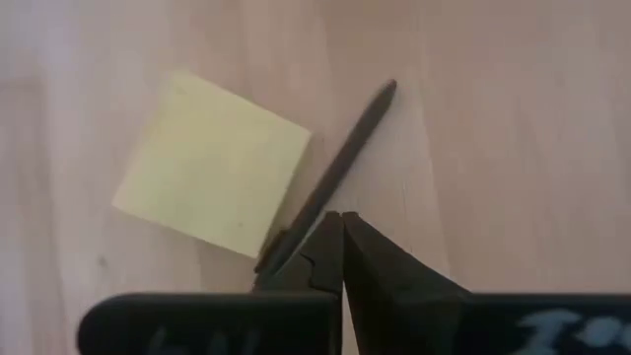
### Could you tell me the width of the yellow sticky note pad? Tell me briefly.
Around 7.5 centimeters across.

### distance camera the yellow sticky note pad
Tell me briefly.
About 16.4 centimeters.

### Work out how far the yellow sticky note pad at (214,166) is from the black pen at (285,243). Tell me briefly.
Close to 5.6 centimeters.

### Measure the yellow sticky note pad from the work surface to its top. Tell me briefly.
It stands 3.9 centimeters high.

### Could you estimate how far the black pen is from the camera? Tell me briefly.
Looks like 17.8 centimeters.

